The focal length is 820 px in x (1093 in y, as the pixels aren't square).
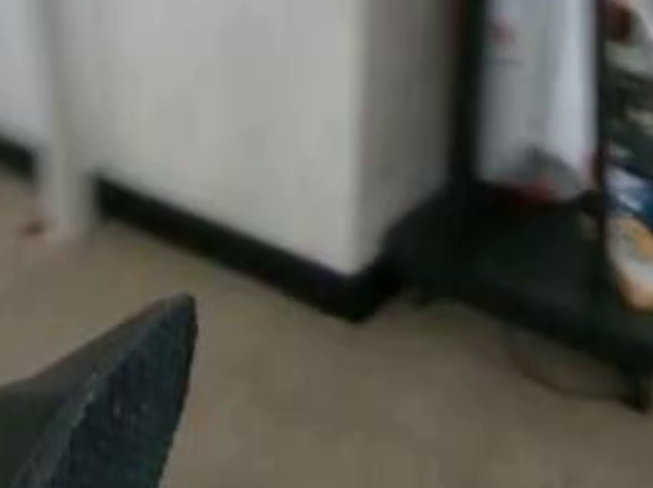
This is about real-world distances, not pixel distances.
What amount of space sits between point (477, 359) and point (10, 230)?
67.8 cm

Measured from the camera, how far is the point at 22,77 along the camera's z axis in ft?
4.34

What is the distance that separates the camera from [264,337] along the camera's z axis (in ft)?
3.40

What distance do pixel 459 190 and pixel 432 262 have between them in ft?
0.27

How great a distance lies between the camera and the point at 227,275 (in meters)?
1.15

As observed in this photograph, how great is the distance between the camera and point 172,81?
45.30 inches

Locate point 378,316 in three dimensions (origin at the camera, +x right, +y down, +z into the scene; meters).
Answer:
(0.072, 0.073, 1.084)

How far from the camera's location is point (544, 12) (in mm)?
1066

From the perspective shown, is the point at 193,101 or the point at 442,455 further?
the point at 193,101

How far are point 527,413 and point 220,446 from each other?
34.9 centimetres

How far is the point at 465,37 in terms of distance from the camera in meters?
1.02

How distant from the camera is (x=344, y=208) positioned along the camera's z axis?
3.420 ft

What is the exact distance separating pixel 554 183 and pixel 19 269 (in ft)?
2.41

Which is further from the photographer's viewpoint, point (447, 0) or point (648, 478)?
point (447, 0)

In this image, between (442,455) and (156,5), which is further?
(156,5)

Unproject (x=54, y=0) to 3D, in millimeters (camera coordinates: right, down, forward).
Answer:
(-346, -236, 1133)

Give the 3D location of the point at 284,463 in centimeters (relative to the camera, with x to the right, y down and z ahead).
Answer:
(-4.0, 17.1, 84.9)

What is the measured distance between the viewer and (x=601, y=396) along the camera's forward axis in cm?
96.4

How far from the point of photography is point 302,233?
3.571 ft

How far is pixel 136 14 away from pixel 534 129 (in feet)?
1.80

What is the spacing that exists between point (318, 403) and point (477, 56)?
38.3 centimetres
